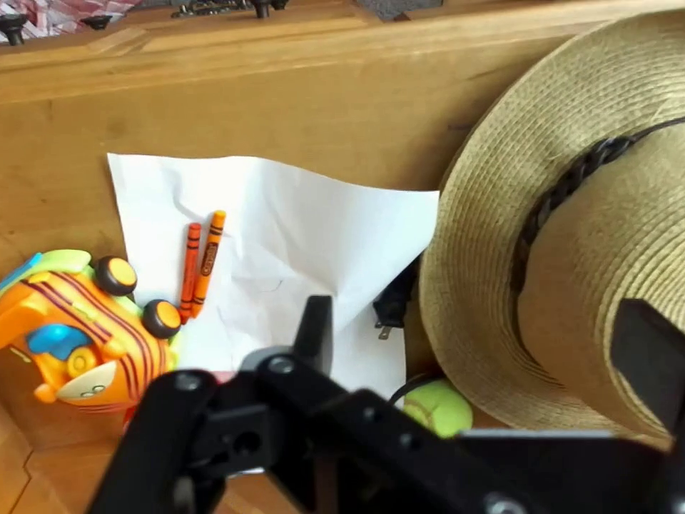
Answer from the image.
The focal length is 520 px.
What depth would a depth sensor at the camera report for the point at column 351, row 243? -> ~32.9 centimeters.
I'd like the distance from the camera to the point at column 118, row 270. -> ~35.1 centimeters.
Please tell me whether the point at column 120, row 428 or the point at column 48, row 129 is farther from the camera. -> The point at column 120, row 428.
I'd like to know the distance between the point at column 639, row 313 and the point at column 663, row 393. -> ~2.3 centimeters.
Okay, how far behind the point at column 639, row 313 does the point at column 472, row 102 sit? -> ~17.9 centimeters.
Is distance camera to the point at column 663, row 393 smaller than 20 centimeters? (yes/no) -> Yes.
